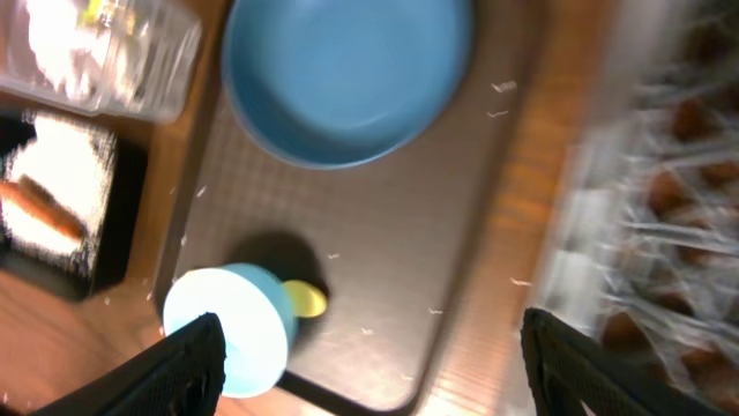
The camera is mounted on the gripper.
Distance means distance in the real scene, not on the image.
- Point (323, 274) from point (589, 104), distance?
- ~26.5 centimeters.
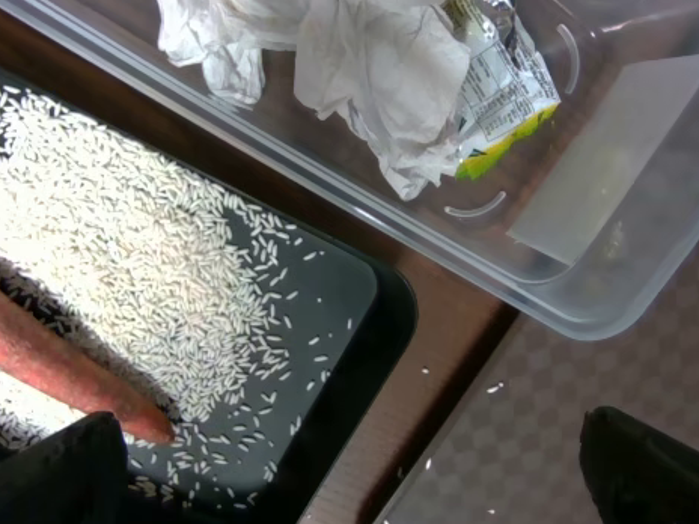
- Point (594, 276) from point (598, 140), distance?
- ~8.2 centimeters.
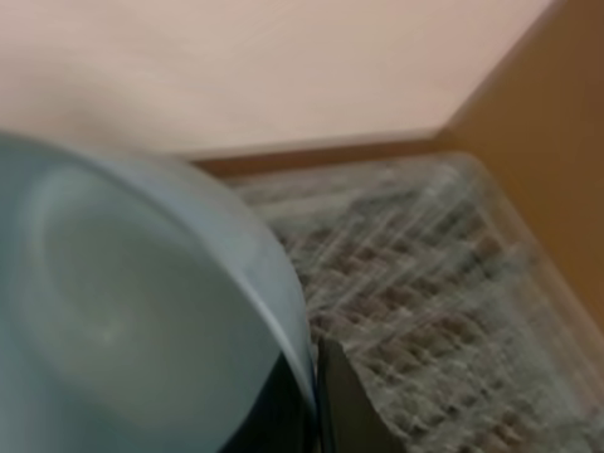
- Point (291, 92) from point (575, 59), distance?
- ~36.4 centimeters.
